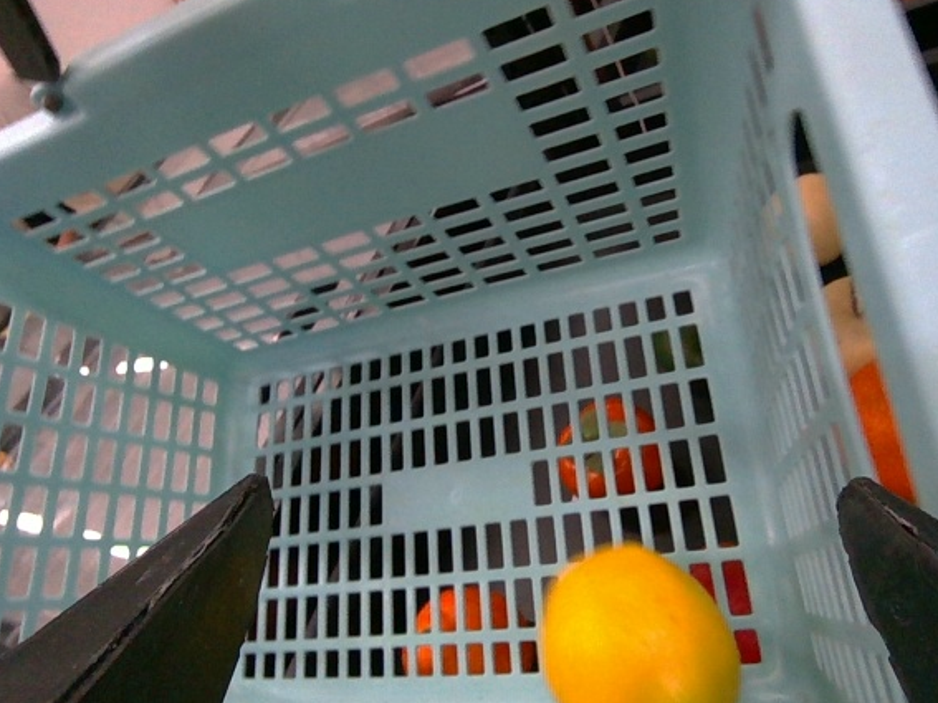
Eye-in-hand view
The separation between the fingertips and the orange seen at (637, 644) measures 15.9cm.
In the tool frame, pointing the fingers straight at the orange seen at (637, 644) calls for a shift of 4.2cm right and 13.5cm down.
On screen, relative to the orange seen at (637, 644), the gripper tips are higher.
